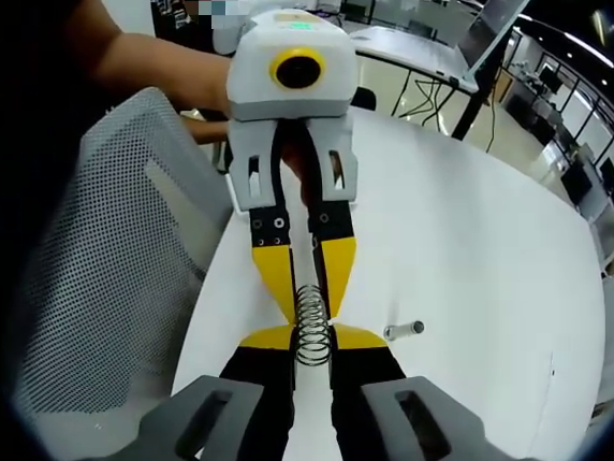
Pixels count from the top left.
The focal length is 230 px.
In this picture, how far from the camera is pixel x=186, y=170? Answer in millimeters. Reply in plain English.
Pixel x=186, y=170 has a depth from the camera of 217 millimetres.
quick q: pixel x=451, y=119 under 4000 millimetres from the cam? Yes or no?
Yes.
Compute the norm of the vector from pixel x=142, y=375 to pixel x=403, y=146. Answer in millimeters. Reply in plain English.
The actual distance between pixel x=142, y=375 and pixel x=403, y=146 is close to 501 millimetres.
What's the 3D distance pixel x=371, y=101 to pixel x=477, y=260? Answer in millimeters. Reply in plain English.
From pixel x=371, y=101 to pixel x=477, y=260 it is 927 millimetres.
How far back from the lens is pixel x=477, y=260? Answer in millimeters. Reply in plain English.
Along the camera's viewing axis, pixel x=477, y=260 is 256 millimetres out.
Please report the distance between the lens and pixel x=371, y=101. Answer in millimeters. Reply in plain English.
From the lens, pixel x=371, y=101 is about 917 millimetres away.
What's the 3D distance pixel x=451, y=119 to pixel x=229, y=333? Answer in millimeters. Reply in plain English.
The straight-line distance between pixel x=451, y=119 and pixel x=229, y=333 is 2552 millimetres.
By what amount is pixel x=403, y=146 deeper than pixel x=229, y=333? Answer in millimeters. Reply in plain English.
Taking pixel x=229, y=333 as the reference, pixel x=403, y=146 is farther away by 161 millimetres.
